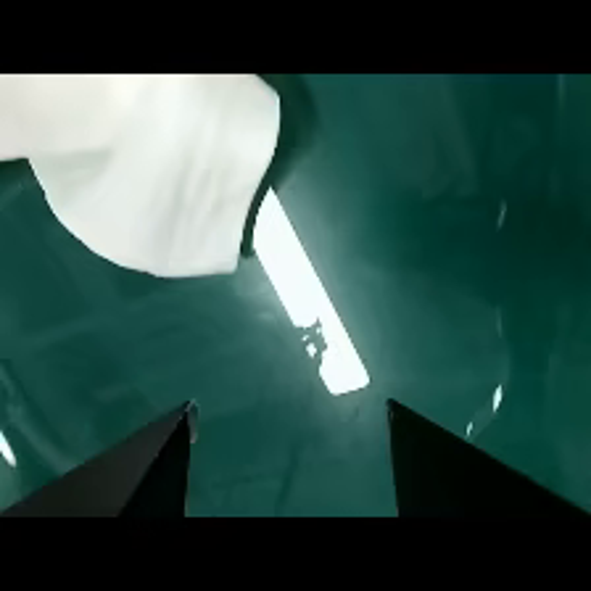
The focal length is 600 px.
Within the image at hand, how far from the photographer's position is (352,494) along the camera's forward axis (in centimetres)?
24.8

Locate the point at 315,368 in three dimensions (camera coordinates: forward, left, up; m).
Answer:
(0.231, -0.022, -0.015)

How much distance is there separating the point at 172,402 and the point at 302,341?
6.6cm

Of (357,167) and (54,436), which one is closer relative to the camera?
(357,167)

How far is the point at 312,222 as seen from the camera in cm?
21.0

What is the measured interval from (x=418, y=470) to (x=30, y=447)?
0.218 meters

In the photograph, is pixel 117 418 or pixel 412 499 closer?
pixel 412 499

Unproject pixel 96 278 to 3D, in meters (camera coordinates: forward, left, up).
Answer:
(0.248, 0.066, 0.021)

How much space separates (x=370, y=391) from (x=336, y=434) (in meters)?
0.024

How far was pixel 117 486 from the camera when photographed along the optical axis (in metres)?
0.116

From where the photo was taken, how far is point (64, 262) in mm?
250

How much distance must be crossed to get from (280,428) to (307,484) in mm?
28

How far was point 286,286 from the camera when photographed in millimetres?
222

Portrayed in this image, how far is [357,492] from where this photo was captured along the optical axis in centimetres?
24.7

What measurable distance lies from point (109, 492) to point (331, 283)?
125mm

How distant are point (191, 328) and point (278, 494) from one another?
82mm

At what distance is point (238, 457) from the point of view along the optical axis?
0.258 metres

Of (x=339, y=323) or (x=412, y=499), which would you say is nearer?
(x=412, y=499)

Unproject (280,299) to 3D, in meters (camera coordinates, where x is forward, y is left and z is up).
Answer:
(0.224, -0.009, 0.011)

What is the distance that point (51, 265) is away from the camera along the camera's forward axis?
252 millimetres

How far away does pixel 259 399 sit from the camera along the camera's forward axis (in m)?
0.244
